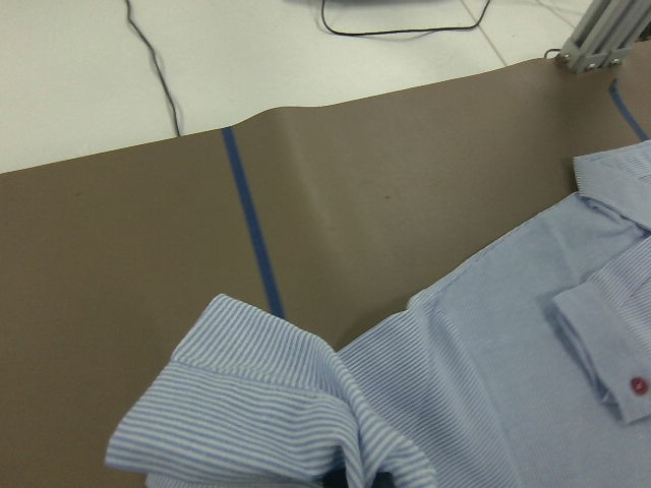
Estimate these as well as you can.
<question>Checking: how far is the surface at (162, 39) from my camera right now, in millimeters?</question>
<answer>641</answer>
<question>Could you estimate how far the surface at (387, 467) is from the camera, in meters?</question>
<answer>0.169</answer>
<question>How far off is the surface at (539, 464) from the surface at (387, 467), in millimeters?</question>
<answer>210</answer>
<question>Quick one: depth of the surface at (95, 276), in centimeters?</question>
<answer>36.8</answer>
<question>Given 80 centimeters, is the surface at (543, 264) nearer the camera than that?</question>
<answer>yes</answer>
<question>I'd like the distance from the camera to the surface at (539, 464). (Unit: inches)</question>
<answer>12.7</answer>
